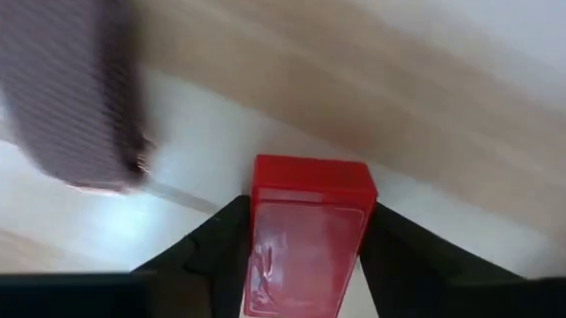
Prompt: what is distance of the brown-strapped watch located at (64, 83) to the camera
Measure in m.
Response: 0.068

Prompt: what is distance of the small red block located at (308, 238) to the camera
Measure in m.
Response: 0.089

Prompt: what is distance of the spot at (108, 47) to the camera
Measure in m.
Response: 0.070

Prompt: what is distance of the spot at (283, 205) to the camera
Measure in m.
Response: 0.084

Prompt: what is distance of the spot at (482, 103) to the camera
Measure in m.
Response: 0.090

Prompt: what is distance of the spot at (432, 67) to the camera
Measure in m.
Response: 0.085

